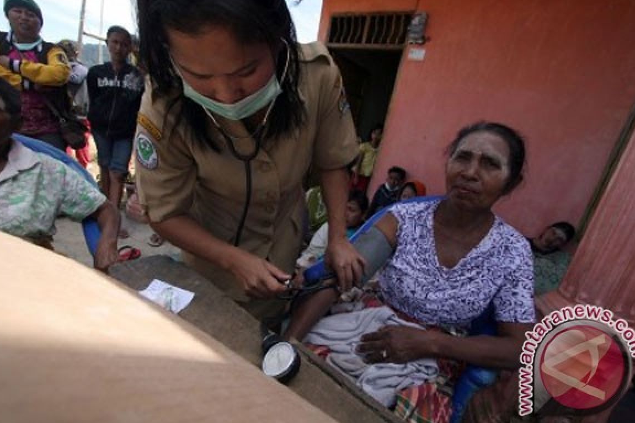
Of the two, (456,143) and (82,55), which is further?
(82,55)

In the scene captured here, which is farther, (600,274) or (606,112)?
(606,112)

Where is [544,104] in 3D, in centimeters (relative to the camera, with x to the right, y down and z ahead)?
(199, -94, 316)

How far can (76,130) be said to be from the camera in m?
3.06

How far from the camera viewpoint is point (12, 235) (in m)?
0.52

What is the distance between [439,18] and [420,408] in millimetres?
4018

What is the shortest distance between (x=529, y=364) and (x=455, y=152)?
2.65 ft

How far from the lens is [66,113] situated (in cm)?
301

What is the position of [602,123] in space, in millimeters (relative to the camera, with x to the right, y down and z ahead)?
(2250, -697, 2846)

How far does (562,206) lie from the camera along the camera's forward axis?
3085 millimetres

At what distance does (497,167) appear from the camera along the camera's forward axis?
4.51 ft

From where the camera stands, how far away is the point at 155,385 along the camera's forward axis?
9.3 inches

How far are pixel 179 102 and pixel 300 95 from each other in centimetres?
36

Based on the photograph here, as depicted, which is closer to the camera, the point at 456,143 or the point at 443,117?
the point at 456,143

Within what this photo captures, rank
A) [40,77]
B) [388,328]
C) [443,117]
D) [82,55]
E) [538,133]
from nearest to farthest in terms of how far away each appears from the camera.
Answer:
1. [388,328]
2. [40,77]
3. [538,133]
4. [443,117]
5. [82,55]

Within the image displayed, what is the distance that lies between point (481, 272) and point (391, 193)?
300 cm

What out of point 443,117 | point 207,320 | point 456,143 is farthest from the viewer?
point 443,117

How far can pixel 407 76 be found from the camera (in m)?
4.30

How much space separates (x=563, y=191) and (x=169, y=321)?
11.5ft

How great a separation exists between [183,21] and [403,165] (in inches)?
155

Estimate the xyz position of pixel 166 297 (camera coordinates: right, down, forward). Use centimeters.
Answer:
(-44, 25, 105)

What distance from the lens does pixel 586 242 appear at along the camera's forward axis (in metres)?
1.71

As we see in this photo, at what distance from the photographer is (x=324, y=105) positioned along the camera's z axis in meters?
1.21
